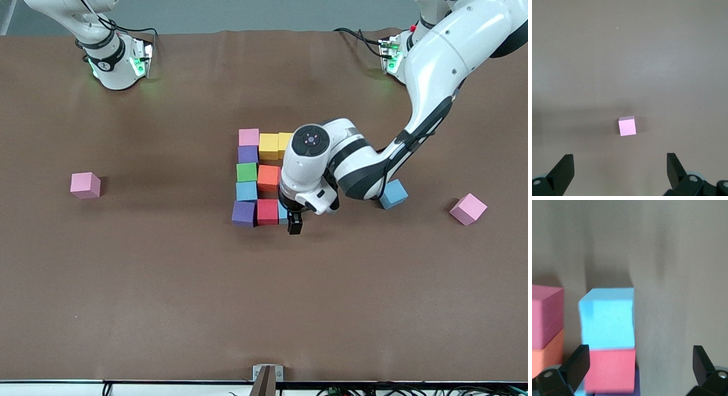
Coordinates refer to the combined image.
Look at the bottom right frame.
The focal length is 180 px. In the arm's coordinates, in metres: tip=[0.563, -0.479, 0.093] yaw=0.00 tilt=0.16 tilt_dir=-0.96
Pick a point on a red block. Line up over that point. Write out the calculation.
Red block: at (611, 369)
Spot straight below the gripper: (638, 316)
Gap right in the image ≈ -0.035 m
Gap up in the image ≈ -0.038 m
Image right, in the arm's axes = (cos(yaw), sin(yaw)) = (cos(0.00), sin(0.00)) = (1.000, 0.000)
Image up, in the arm's axes = (-sin(yaw), cos(yaw)) = (0.000, 1.000)
Move = gap right * image right + gap up * image up = -0.035 * (1.000, 0.000) + (-0.038) * (0.000, 1.000) = (-0.035, -0.038) m
Goal = tip + move = (0.563, -0.479) + (-0.035, -0.038) = (0.528, -0.517) m
Distance to move = sqrt((-0.035)^2 + (-0.038)^2) = 0.052 m
Lined up before the move (within 0.02 m)? 0.052 >= 0.02, so no
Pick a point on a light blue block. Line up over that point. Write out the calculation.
Light blue block: at (608, 316)
Spot straight below the gripper: (638, 316)
Gap right in the image ≈ -0.034 m
Gap up in the image ≈ 0.028 m
Image right, in the arm's axes = (cos(yaw), sin(yaw)) = (cos(0.00), sin(0.00)) = (1.000, 0.000)
Image up, in the arm's axes = (-sin(yaw), cos(yaw)) = (0.000, 1.000)
Move = gap right * image right + gap up * image up = -0.034 * (1.000, 0.000) + 0.028 * (0.000, 1.000) = (-0.034, 0.028) m
Goal = tip + move = (0.563, -0.479) + (-0.034, 0.028) = (0.529, -0.451) m
Distance to move = sqrt((-0.034)^2 + 0.028^2) = 0.044 m
Lined up before the move (within 0.02 m)? 0.044 >= 0.02, so no
